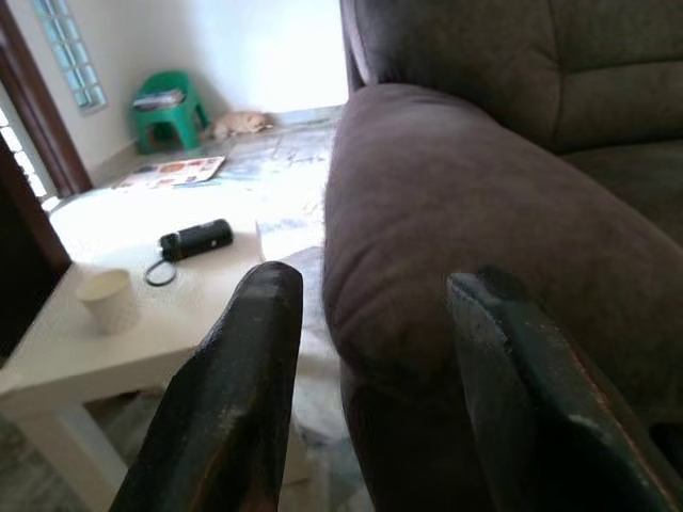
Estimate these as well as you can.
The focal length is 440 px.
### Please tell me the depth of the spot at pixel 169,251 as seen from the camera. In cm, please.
72.1 cm

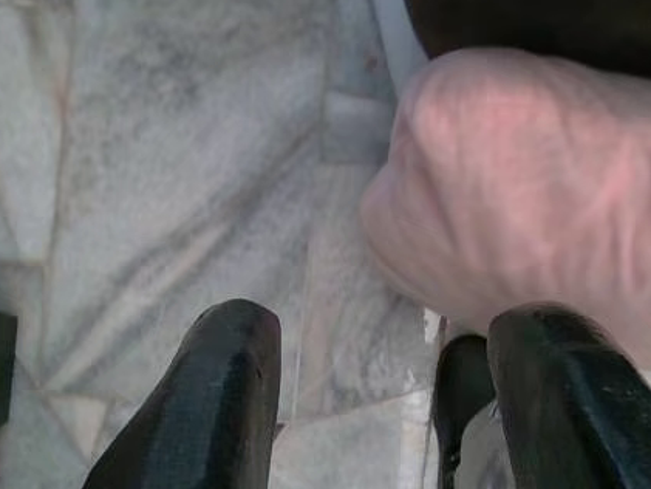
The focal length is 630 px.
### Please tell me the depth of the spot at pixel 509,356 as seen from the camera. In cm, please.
9.4 cm

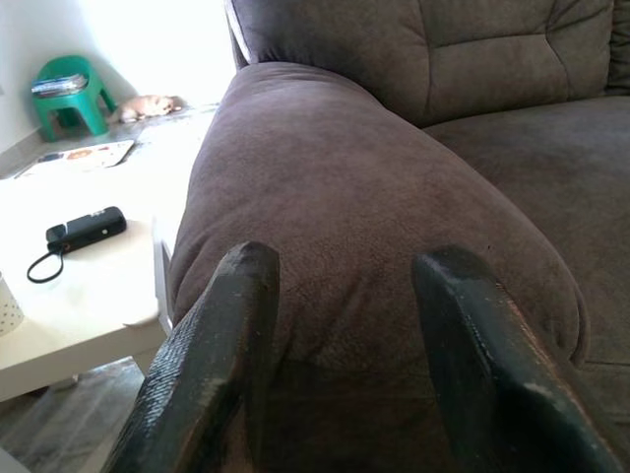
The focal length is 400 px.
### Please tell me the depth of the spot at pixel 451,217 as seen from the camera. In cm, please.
22.4 cm

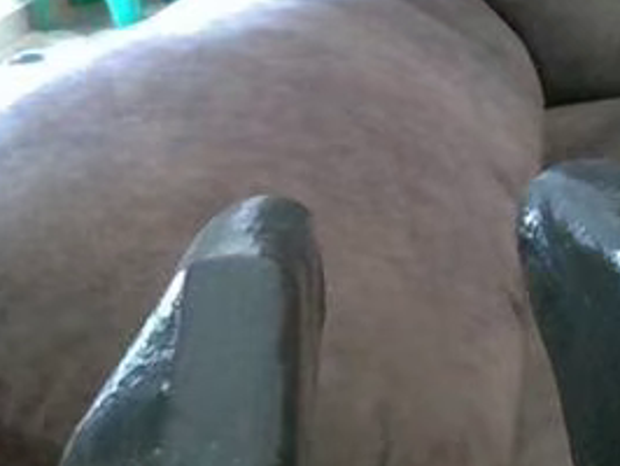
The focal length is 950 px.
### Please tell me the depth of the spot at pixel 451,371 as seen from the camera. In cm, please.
34.7 cm

